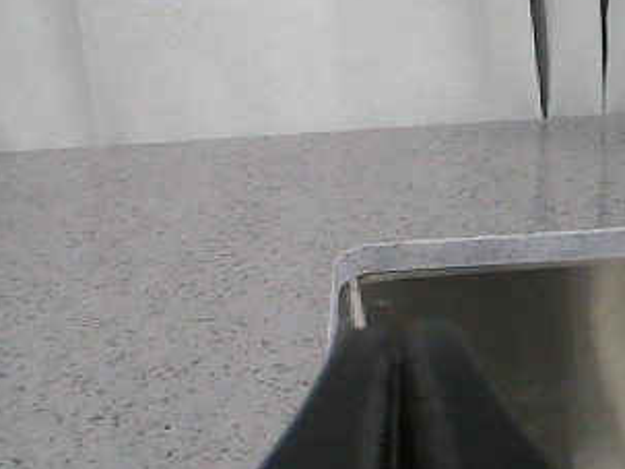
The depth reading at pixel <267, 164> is 58 cm.
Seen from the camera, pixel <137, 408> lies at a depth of 37 cm.
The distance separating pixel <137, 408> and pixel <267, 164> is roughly 24 cm.
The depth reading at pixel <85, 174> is 59 cm.
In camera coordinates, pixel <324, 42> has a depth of 61 cm.
